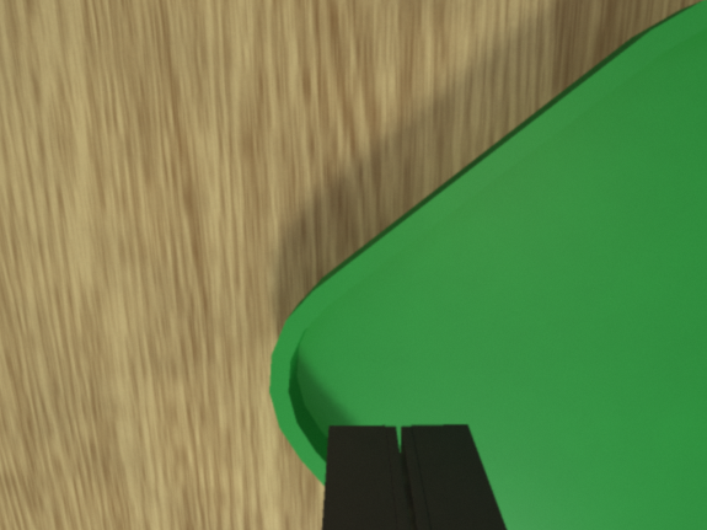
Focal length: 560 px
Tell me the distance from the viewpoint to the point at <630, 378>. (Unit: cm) 17.2
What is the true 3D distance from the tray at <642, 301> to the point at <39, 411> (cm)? 21.3
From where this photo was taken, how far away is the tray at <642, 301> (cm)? 16.6
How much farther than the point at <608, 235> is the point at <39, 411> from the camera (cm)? 4.9
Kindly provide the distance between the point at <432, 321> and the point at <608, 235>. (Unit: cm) 5.7
